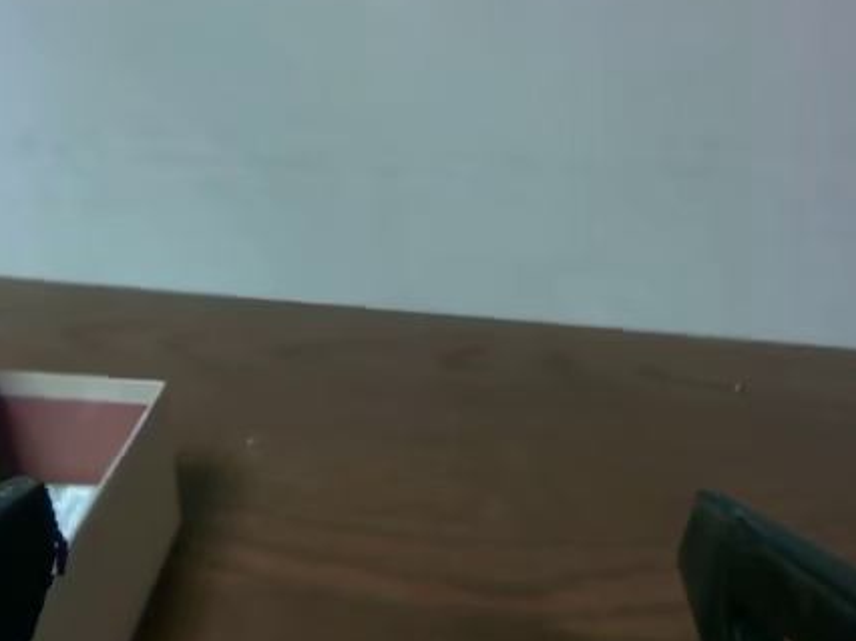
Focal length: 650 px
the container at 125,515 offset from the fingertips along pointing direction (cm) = 15
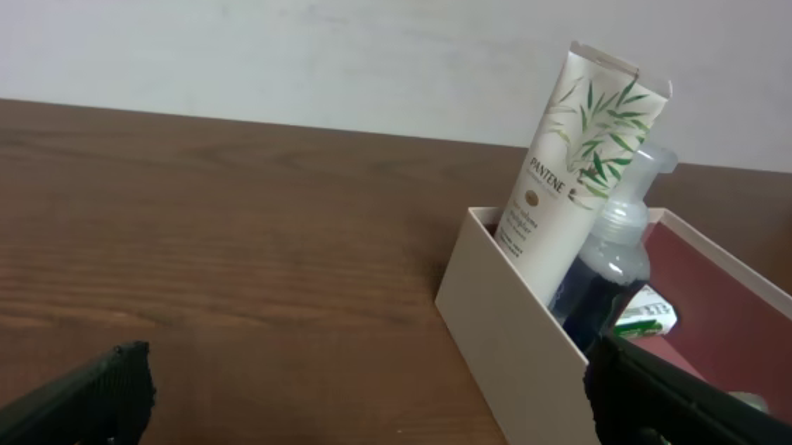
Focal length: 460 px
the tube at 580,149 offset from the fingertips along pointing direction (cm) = 16
